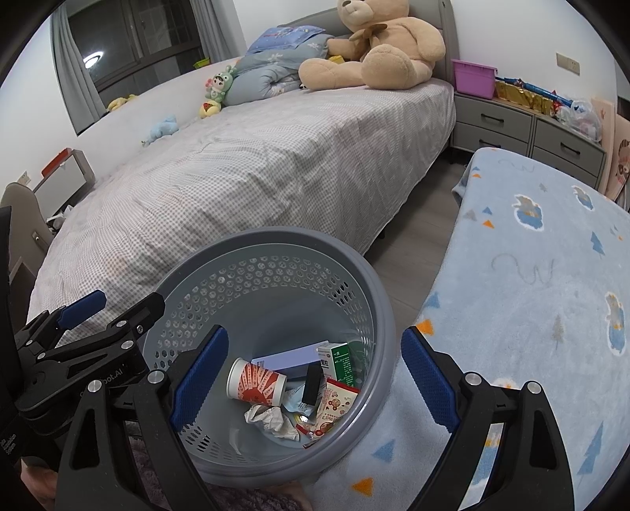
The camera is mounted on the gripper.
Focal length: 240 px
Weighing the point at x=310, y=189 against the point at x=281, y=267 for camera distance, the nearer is the point at x=281, y=267.
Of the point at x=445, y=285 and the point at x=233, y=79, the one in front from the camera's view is the point at x=445, y=285.
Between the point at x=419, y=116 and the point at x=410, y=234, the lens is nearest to the point at x=419, y=116.
